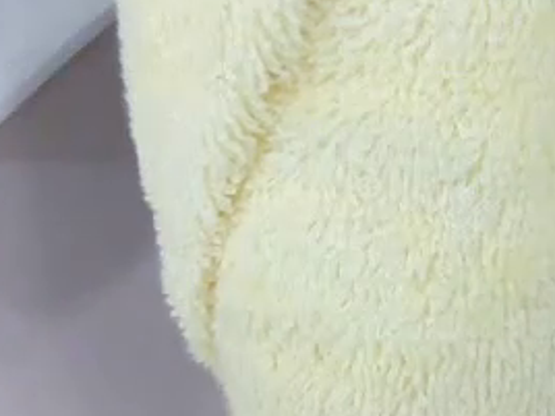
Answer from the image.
Would the spot at (50,394) be more than 18 cm from the camera in this shot? Answer: Yes
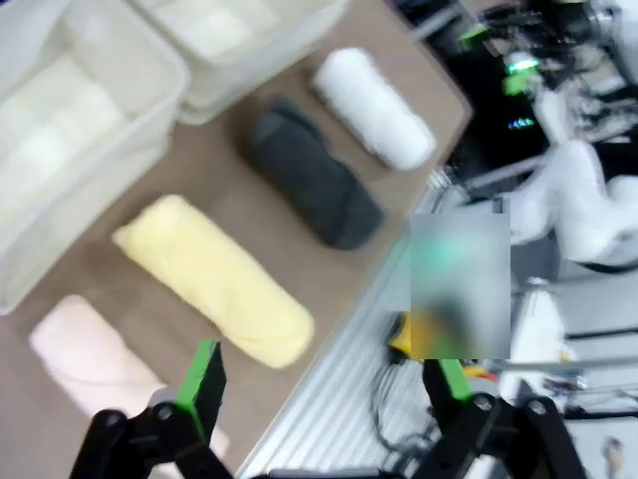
Would the spot at (83,352) be more than 40 cm from the camera in this shot? Answer: No
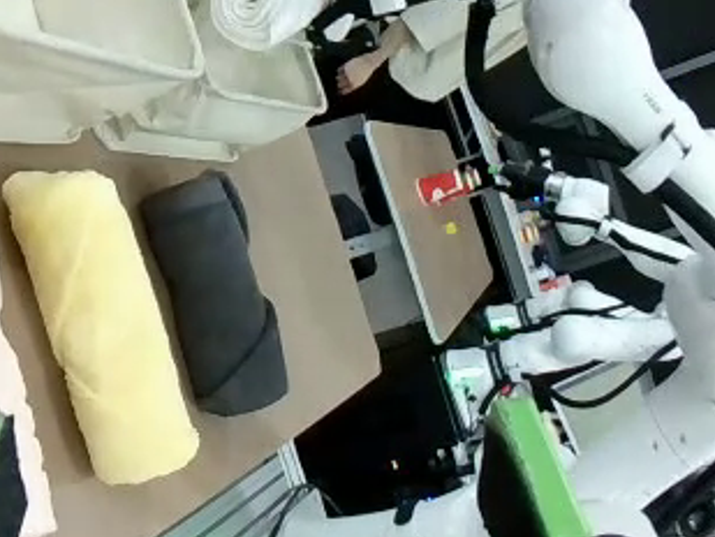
Would the spot at (561,61) be more than 40 cm from the camera in this shot? Answer: Yes
